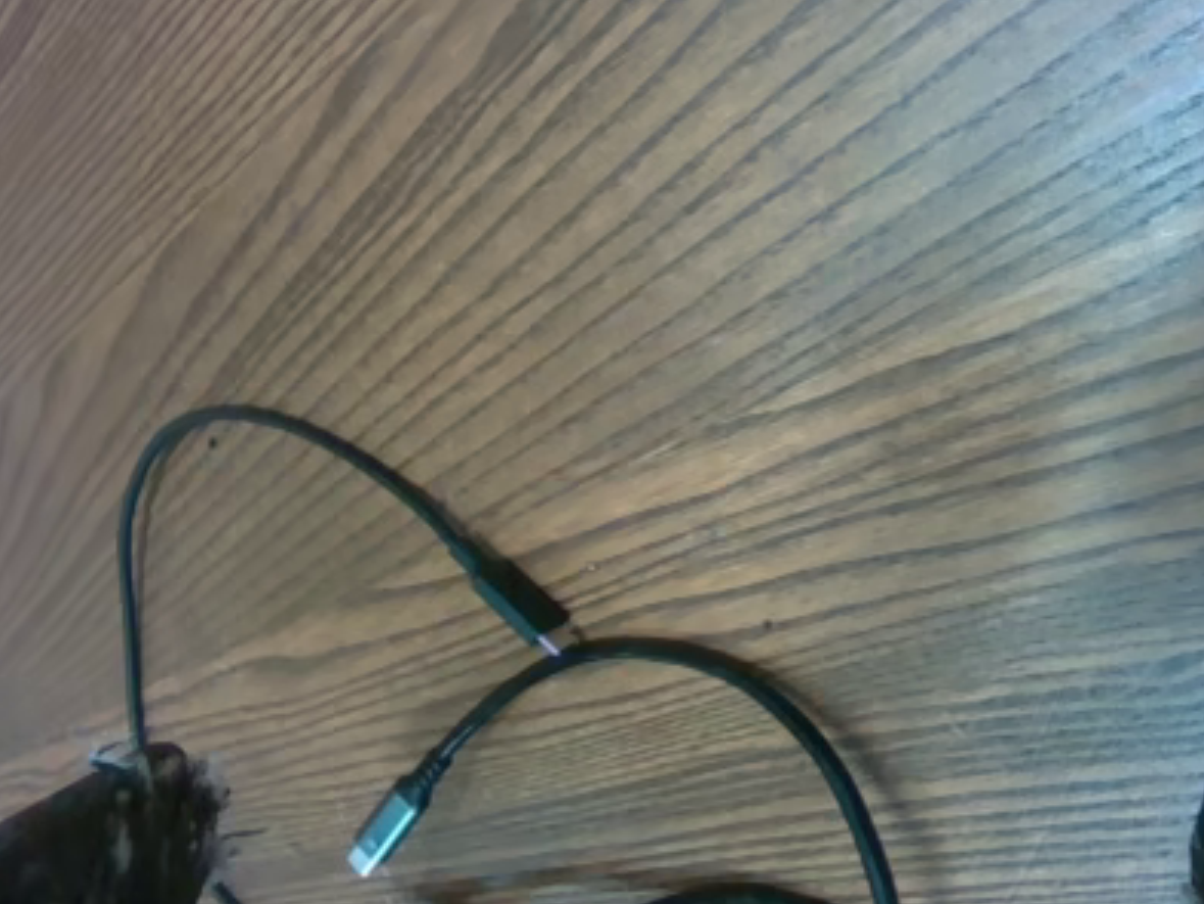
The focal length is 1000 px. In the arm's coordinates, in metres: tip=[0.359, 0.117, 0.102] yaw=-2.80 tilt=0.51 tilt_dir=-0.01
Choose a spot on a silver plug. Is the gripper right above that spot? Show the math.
Silver plug: pixel (384, 819)
Where the gripper would land: (991, 492)
Offset right in the image ≈ -0.165 m
Offset up in the image ≈ -0.123 m
Image right, in the arm's axes = (cos(yaw), sin(yaw)) = (cos(-2.80), sin(-2.80)) = (-0.942, -0.335)
Image up, in the arm's axes = (-sin(yaw), cos(yaw)) = (0.335, -0.942)
Move = offset right · image right + offset up · image up = -0.165 · (-0.942, -0.335) + (-0.123) · (0.335, -0.942) = (0.114, 0.171) m
Target = tip + move = (0.359, 0.117) + (0.114, 0.171) = (0.473, 0.288) m
Distance to move = √(0.114² + 0.171²) = 0.206 m
Lined up (within 0.02 m)? 0.206 ≥ 0.02, so no
